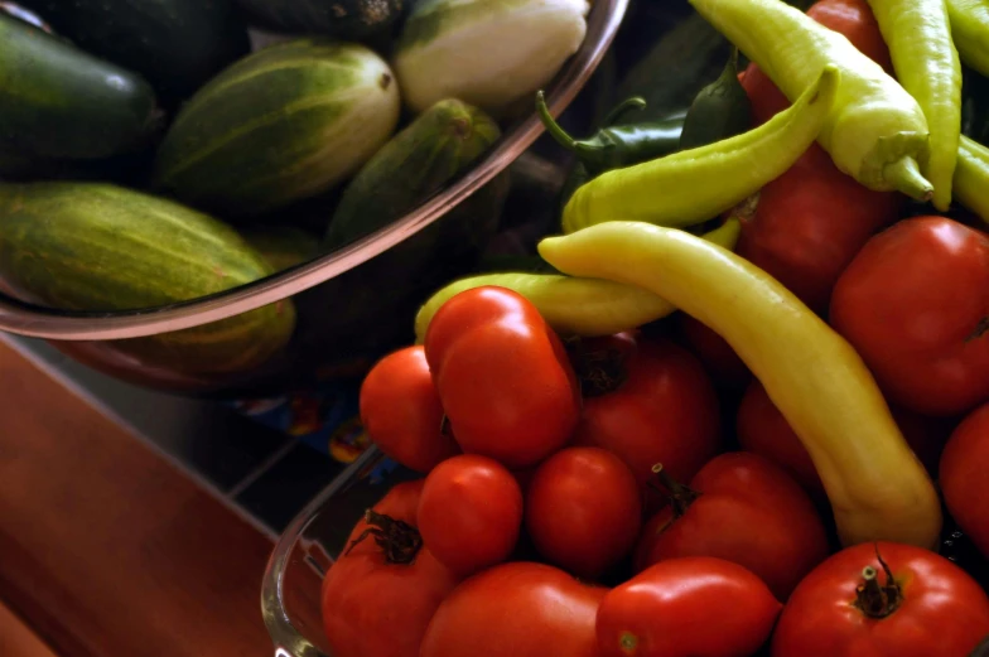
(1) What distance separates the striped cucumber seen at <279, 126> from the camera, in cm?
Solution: 59.4 cm from the camera.
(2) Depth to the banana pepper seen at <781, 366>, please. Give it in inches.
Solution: Close to 15.7 in.
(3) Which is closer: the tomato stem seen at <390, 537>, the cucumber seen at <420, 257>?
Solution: It's the tomato stem.
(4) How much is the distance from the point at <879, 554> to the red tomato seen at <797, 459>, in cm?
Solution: Close to 5.7 cm.
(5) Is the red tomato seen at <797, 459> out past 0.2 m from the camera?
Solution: yes
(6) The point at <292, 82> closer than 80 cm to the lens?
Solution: yes
